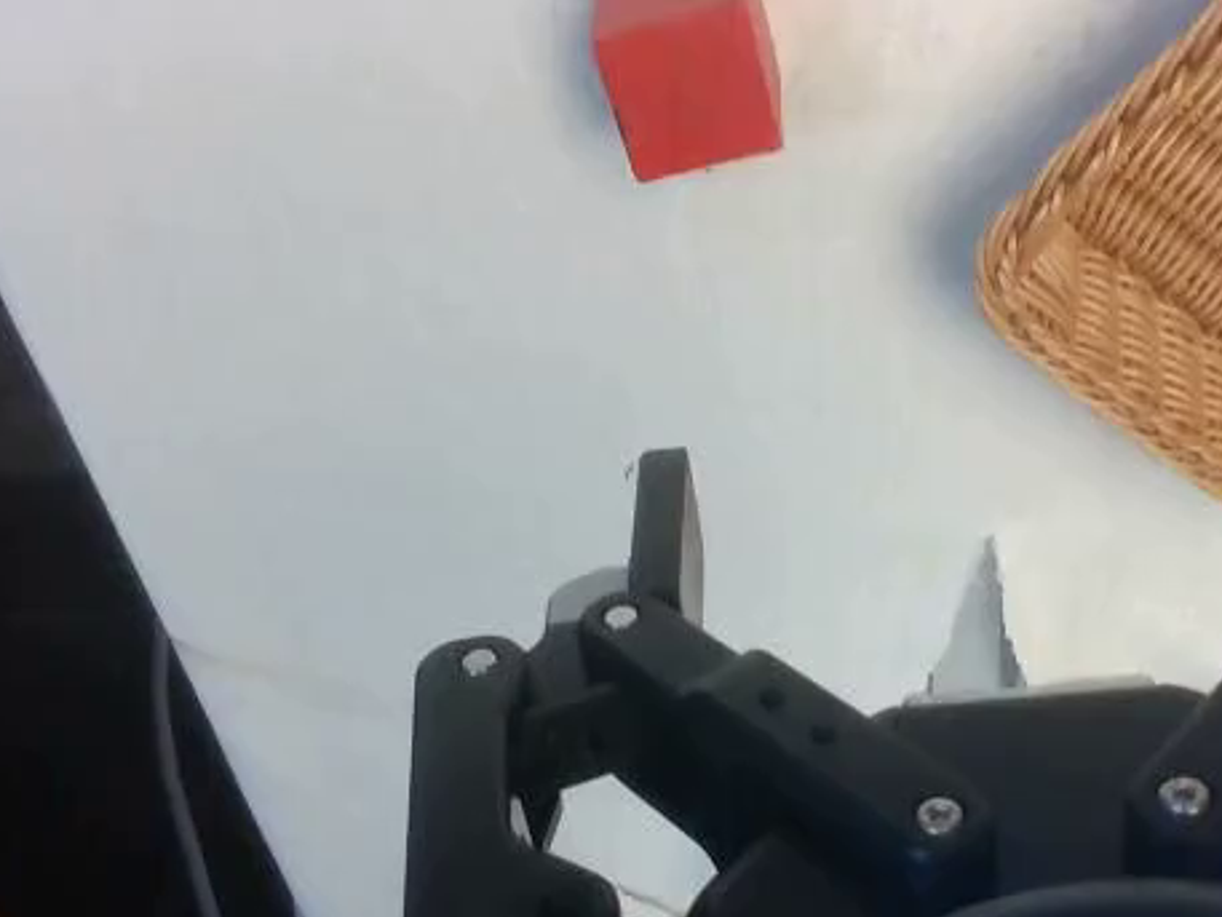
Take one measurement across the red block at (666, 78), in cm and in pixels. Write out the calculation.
Actual size ≈ 5.2 cm
Endpoints: (608, 93), (771, 52)
Apparent size = √((771 - 608)² + (93 - 52)²) = 168 px
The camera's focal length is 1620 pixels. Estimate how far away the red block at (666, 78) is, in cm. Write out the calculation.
Depth = focal length · actual size / apparent size = 1620 · 5.2 / 168 = 50.1 cm
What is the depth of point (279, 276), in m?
0.609
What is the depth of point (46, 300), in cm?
61.9
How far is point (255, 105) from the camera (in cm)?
56.2
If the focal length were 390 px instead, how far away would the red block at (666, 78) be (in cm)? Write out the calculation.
Depth = focal length · actual size / apparent size = 390 · 5.2 / 168 = 12.1 cm
